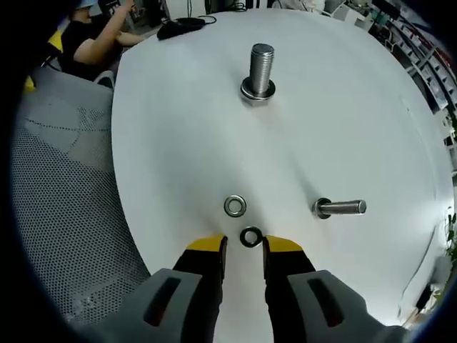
### When you look at this photo, can you tell me which of the two, the white worktop or the upright threaded stud, is positioned farther away from the camera that took it?
The white worktop.

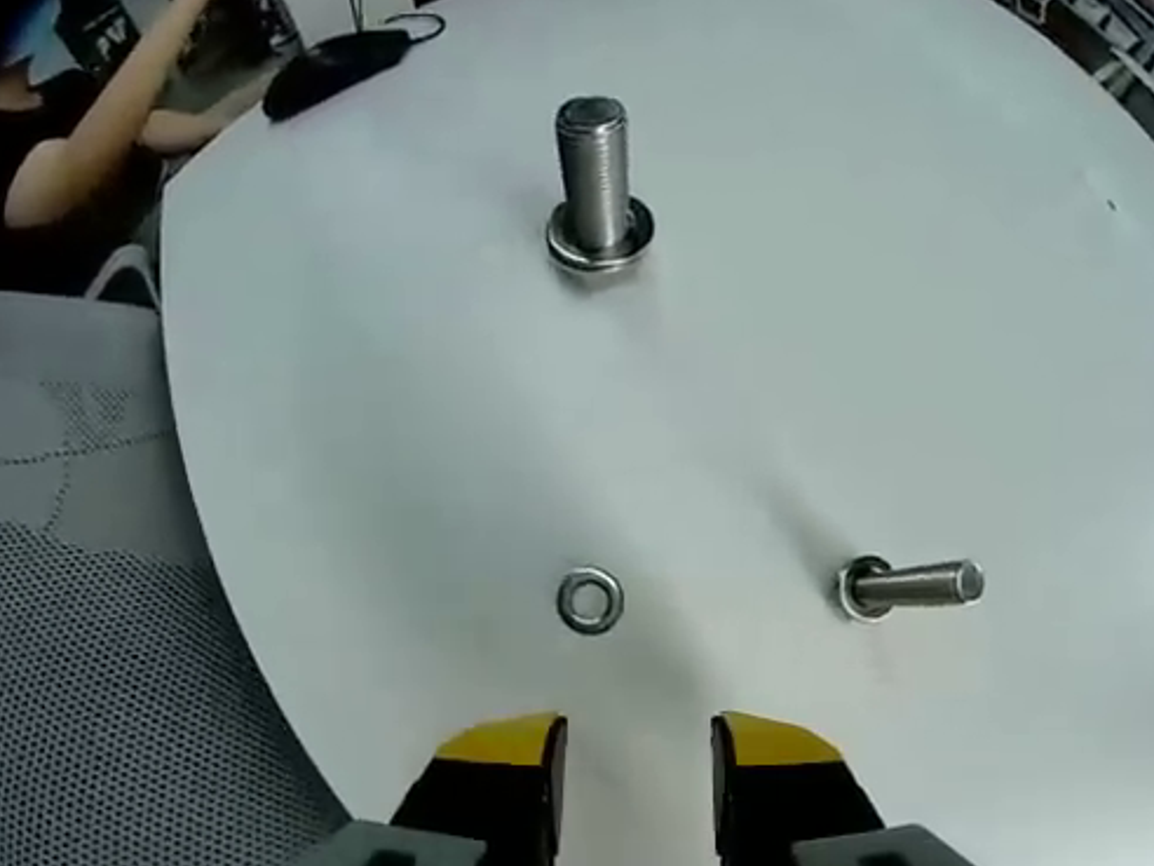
### When you look at this photo, can you tell me which of the two, the washer or the smaller bolt, is positioned farther away from the camera that took it?
The washer.

